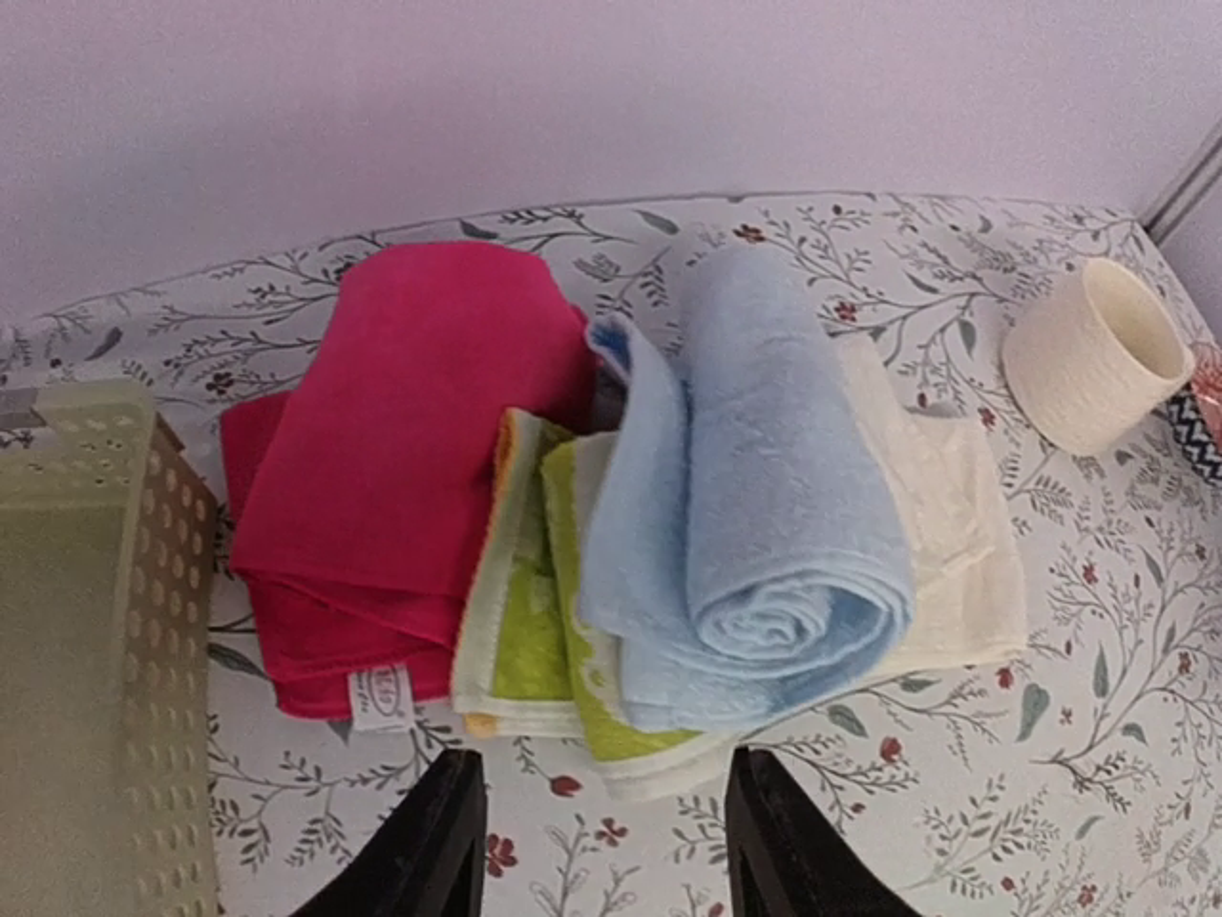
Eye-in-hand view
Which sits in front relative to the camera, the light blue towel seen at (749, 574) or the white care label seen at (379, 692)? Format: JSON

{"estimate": "light blue towel"}

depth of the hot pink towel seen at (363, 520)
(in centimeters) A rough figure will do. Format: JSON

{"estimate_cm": 22}

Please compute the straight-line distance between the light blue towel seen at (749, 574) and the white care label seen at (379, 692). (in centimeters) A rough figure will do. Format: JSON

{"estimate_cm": 15}

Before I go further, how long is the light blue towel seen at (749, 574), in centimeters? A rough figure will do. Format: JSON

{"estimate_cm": 14}

